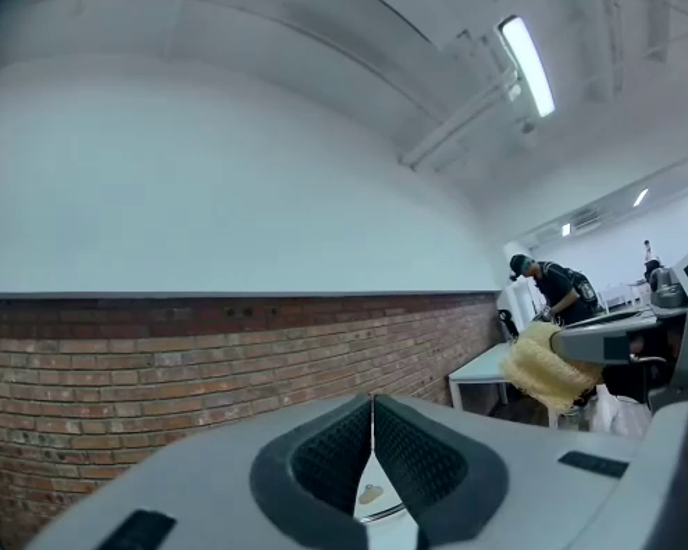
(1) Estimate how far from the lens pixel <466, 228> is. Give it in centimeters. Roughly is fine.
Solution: around 240 centimeters
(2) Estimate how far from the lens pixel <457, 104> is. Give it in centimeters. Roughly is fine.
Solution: around 163 centimeters
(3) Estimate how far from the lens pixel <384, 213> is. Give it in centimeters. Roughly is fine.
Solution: around 147 centimeters
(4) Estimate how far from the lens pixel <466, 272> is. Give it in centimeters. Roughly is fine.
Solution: around 196 centimeters
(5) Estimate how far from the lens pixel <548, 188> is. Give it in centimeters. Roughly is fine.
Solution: around 210 centimeters
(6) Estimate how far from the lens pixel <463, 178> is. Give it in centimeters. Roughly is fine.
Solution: around 271 centimeters
